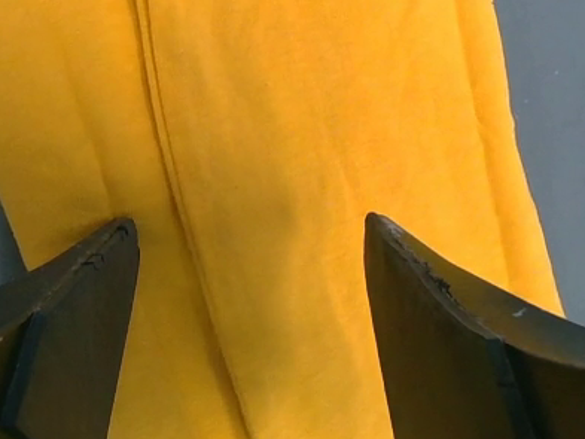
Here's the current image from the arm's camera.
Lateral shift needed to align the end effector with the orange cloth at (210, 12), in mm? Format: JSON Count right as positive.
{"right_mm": -10}

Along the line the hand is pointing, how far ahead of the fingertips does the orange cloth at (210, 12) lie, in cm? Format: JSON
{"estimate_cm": 5.1}

